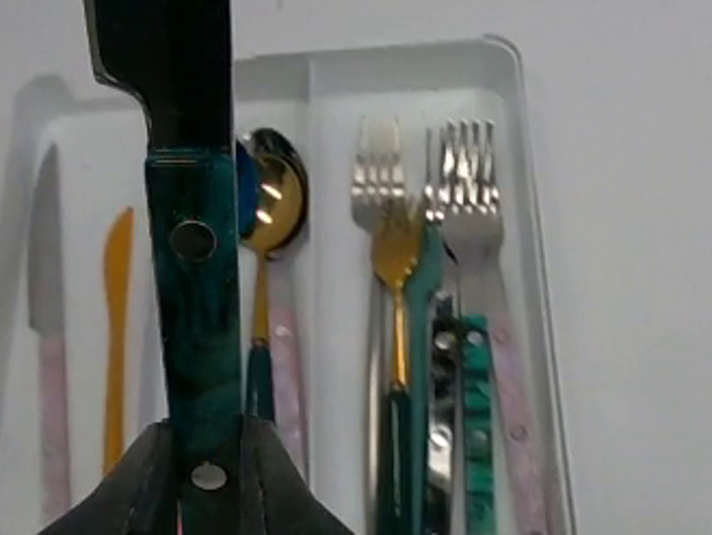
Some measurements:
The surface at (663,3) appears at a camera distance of 507mm.
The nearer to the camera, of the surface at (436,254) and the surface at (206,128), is the surface at (206,128).
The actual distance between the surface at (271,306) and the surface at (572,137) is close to 183mm.
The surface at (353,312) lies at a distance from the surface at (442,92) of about 137mm.
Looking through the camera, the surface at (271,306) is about 416mm away.
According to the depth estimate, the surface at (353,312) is 419mm from the camera.
